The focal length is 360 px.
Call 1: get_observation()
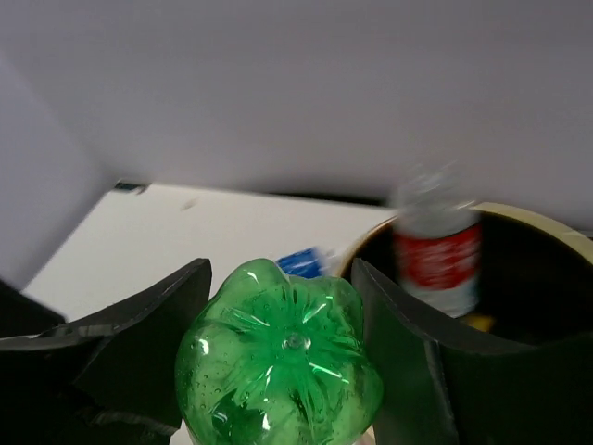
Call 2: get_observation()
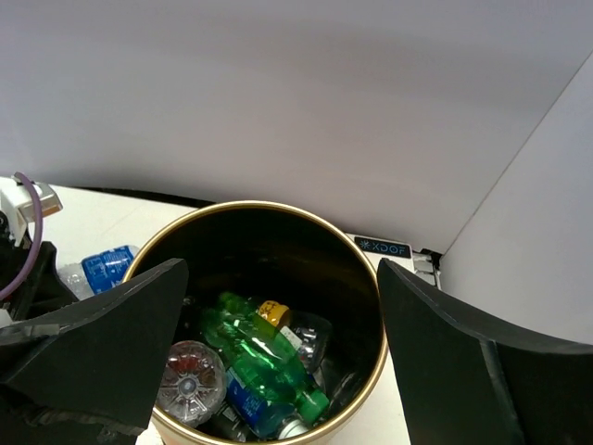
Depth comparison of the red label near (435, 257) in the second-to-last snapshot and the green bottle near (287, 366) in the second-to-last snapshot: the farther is the red label.
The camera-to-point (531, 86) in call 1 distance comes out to 17.2 in.
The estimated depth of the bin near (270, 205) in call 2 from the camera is 14.7 in.
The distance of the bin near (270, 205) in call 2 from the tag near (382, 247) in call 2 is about 15.2 in.
